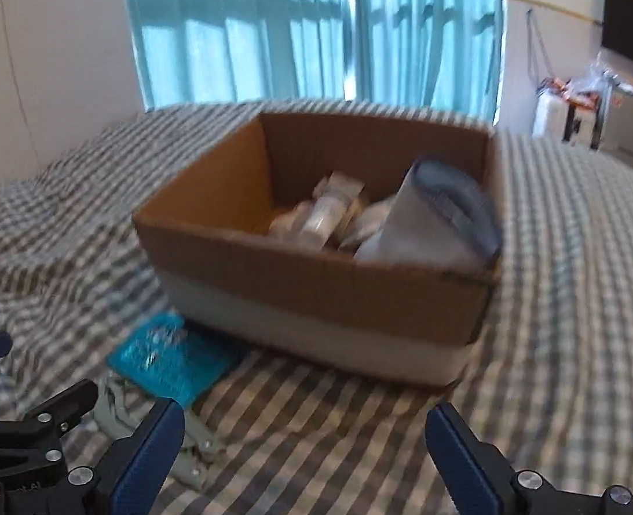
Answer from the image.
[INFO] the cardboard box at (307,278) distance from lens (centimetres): 17.1
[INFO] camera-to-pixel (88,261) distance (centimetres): 33.5
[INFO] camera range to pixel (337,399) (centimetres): 22.1
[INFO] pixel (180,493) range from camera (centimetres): 15.3
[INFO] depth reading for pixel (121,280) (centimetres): 29.9
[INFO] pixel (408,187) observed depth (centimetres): 16.8
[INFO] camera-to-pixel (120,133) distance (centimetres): 64.7
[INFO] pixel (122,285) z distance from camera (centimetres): 29.7
